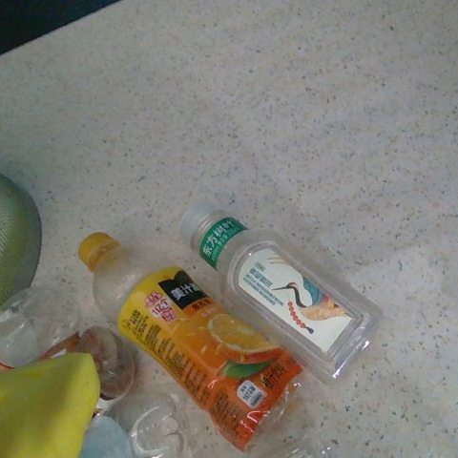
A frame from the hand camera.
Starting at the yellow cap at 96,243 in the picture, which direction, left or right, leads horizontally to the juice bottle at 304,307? right
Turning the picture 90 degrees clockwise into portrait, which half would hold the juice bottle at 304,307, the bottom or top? bottom
